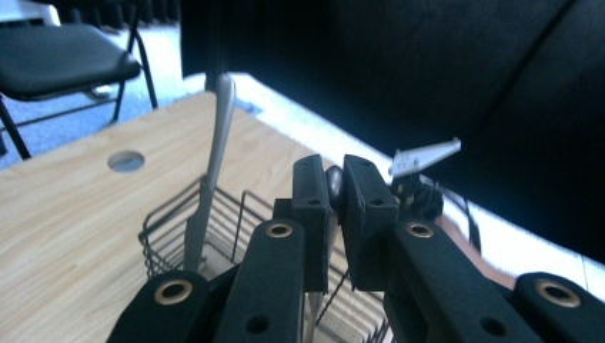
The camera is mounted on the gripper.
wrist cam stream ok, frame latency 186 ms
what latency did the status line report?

The reported frame latency is 186 ms.

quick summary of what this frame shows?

A black gripper is holding a metal utensil over a wire basket on a table, with another utensil standing in the basket and a chair in the background.

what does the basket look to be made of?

dark metal wire

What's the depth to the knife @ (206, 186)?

28.6 cm

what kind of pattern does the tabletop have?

It has a light wood-grain pattern.

